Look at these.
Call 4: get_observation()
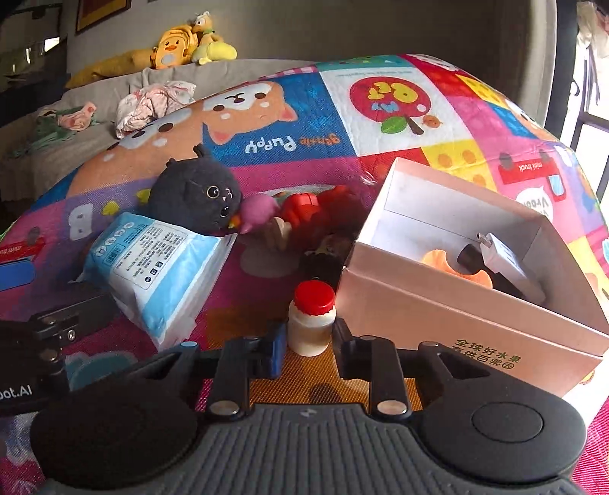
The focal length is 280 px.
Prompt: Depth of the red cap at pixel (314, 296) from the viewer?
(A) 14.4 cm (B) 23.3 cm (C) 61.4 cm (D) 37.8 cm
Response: A

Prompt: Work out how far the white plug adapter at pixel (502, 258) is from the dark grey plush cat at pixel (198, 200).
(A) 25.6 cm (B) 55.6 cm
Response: A

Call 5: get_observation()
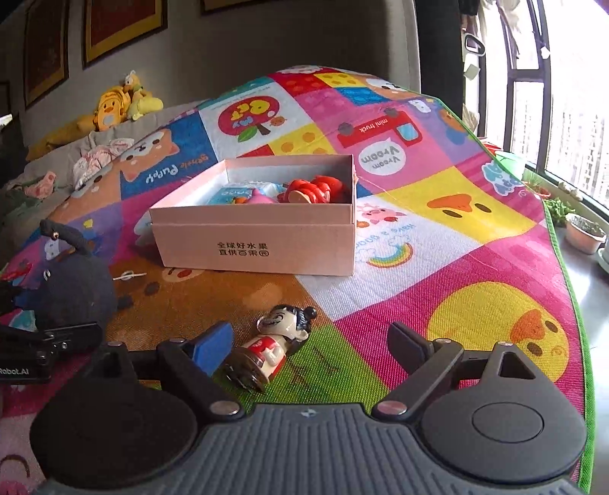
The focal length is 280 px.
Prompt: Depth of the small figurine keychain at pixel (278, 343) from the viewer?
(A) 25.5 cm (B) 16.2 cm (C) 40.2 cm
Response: B

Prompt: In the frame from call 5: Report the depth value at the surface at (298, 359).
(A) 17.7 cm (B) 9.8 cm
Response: A

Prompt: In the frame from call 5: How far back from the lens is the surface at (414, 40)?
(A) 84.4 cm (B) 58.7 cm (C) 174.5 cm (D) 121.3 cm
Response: B

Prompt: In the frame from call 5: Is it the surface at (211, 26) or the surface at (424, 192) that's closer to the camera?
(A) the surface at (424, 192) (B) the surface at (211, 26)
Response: A

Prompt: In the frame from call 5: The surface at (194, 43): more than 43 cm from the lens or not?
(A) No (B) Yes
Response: B

